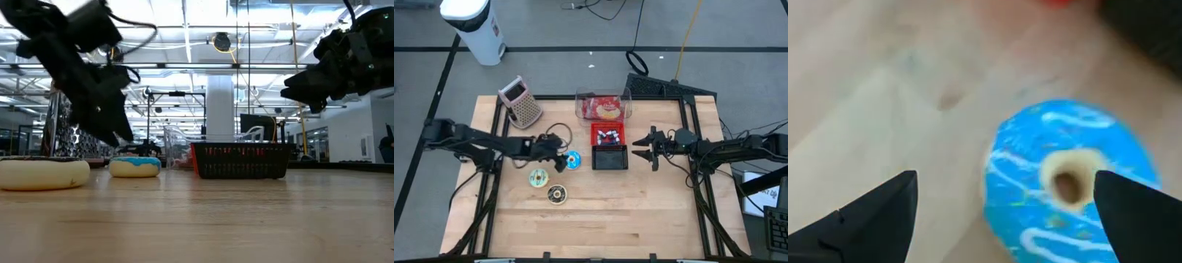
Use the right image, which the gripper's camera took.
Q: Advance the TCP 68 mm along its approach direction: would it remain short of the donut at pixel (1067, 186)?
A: No
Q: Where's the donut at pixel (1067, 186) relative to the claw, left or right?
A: Right
